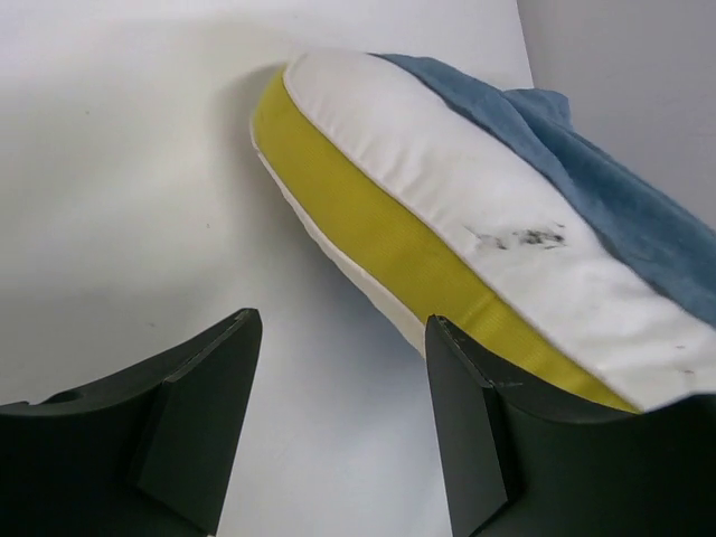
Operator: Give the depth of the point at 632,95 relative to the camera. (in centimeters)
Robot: 72.1 cm
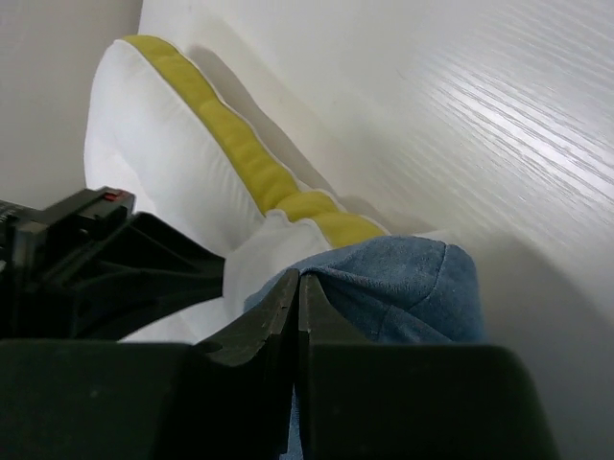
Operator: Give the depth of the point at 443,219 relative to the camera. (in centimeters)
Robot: 21.6 cm
